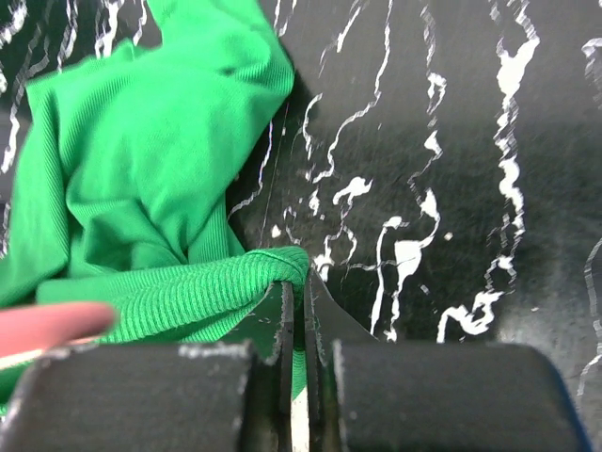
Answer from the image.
Q: Tell me the distance between the camera and the point at (461, 160). [millimeters] Return JSON.
A: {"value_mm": 189}
Q: Distance between the ribbed green hem at (189, 292) and the point at (461, 160) please
[millimeters] Return JSON.
A: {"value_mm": 147}
Q: Please estimate how far the point at (526, 120) lies from the point at (363, 192). [millimeters] Return JSON.
A: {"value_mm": 88}
Q: how far away is the point at (526, 120) from the camera in this shot
[millimeters] Return JSON.
A: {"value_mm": 180}
